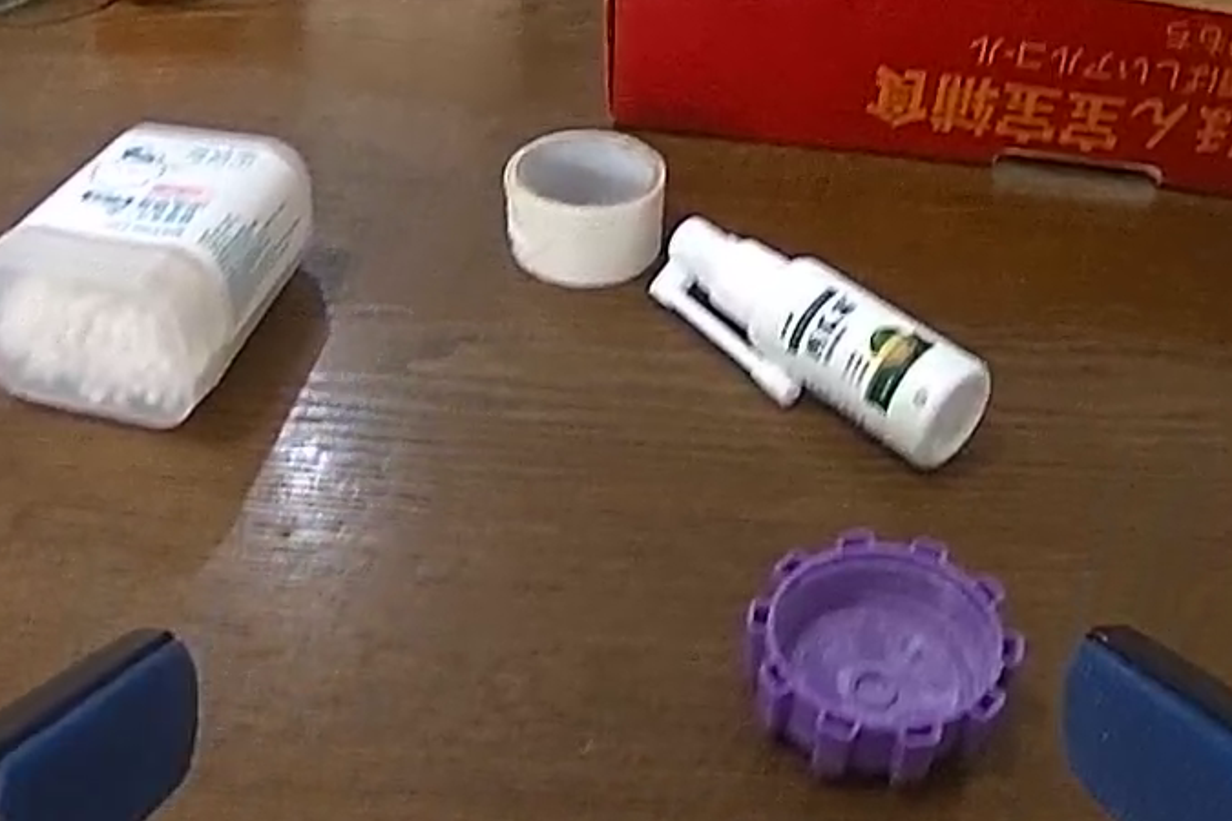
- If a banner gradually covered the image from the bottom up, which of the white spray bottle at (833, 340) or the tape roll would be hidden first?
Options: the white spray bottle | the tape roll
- the white spray bottle
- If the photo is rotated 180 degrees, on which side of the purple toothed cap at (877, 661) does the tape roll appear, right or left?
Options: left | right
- right
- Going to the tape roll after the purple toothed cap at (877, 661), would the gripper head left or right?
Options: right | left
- left
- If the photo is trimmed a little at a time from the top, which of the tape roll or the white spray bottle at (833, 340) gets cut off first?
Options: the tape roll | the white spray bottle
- the tape roll
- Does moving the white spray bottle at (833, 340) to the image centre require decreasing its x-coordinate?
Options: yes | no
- yes
